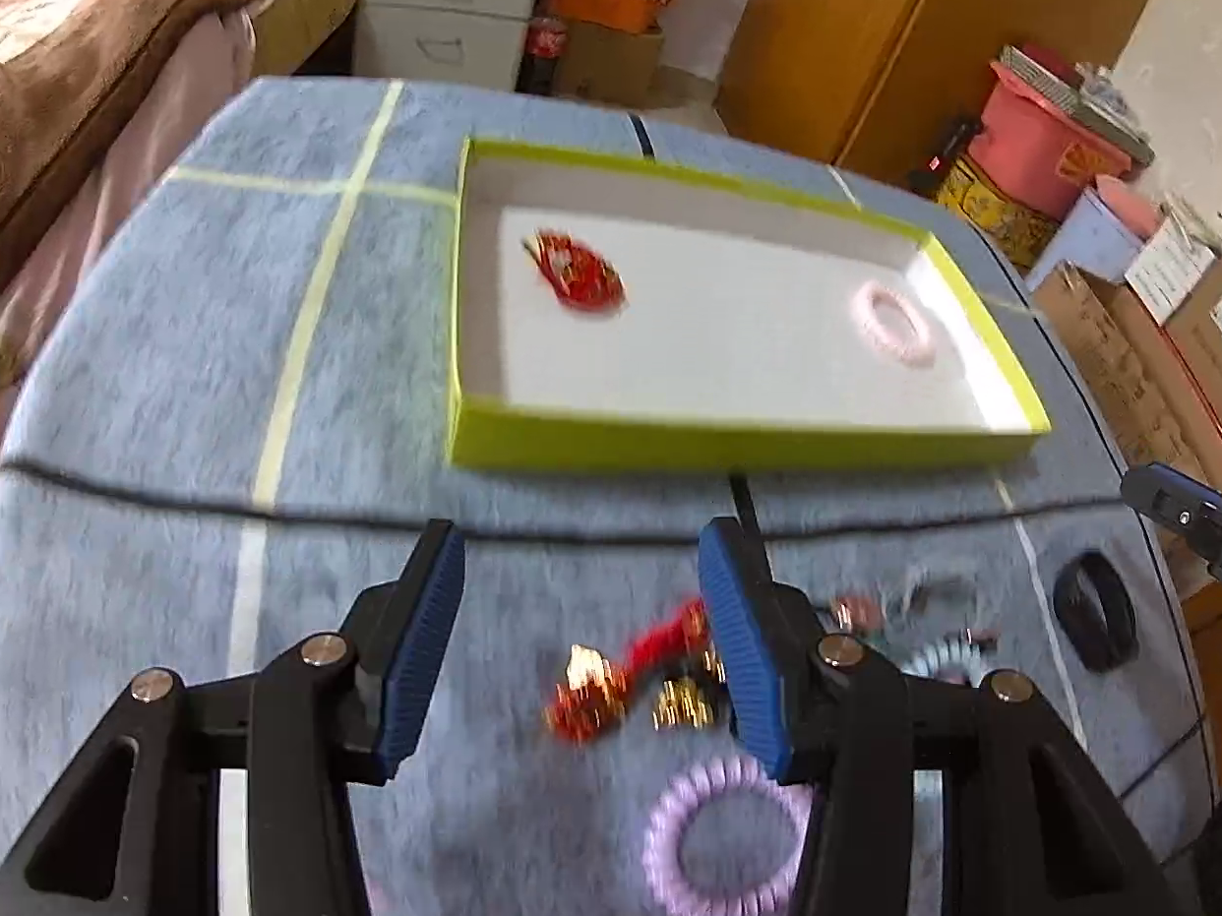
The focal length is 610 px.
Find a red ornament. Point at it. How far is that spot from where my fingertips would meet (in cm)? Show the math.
Where the fingertips would meet: pixel (576, 535), depth ≈ 13.1 cm
Red ornament: pixel (584, 283), depth ≈ 24.0 cm
Forward = object depth − fingertip depth = 24.0 − 13.1 = 10.9 cm
Right of the fingertips ≈ 0.3 cm
Down from the fingertips ≈ -7.2 cm
Total distance = √(forward² + right² + down²) = √(10.9² + 0.3² + (-7.2)²) = 13.1 cm
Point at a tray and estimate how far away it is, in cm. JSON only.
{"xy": [732, 359], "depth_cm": 24.6}
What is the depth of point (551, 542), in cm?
17.6
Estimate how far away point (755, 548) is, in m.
0.106
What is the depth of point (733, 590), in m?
0.095
